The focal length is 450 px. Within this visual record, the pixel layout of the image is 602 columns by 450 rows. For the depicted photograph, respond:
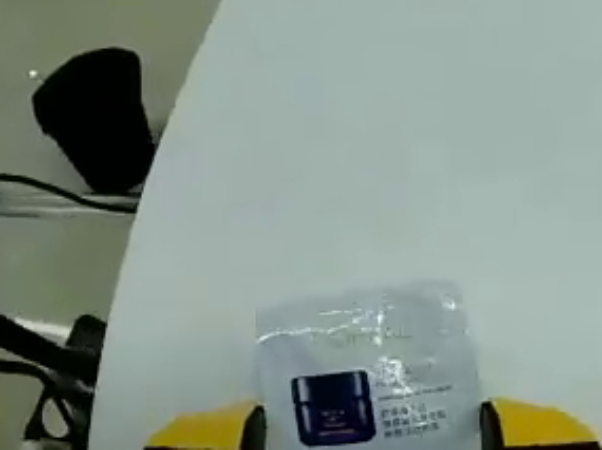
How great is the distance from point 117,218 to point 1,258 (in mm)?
379

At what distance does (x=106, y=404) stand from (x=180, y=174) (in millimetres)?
106

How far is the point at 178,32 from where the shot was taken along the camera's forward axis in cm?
139.1

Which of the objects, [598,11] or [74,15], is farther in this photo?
[74,15]

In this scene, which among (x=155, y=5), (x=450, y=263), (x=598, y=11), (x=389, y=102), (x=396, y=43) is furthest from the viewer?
(x=155, y=5)

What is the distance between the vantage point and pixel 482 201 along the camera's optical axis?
0.605 feet

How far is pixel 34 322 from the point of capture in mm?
926

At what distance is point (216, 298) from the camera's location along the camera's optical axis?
0.563 feet

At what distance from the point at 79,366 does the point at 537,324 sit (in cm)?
56.1

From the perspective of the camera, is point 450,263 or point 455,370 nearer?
point 455,370

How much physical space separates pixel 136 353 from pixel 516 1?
12.38 inches

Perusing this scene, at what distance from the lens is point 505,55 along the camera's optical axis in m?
0.230

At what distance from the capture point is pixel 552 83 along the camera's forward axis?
0.716ft

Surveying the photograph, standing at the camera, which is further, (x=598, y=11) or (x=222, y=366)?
(x=598, y=11)

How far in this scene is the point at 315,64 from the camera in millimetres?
231

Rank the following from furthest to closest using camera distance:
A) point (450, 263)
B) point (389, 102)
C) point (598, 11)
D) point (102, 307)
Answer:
point (102, 307) → point (598, 11) → point (389, 102) → point (450, 263)

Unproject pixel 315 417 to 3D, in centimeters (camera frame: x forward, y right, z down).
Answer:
(14.6, 0.4, 6.7)

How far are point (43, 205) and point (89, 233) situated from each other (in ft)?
0.651

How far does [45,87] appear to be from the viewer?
0.883 metres

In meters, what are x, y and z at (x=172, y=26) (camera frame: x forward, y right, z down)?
(1.414, -0.472, -0.682)

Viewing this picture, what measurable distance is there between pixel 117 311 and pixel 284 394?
0.076 m

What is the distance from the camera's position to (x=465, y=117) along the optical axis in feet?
0.682

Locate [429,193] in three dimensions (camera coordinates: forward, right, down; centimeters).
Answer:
(18.8, 5.6, -1.4)
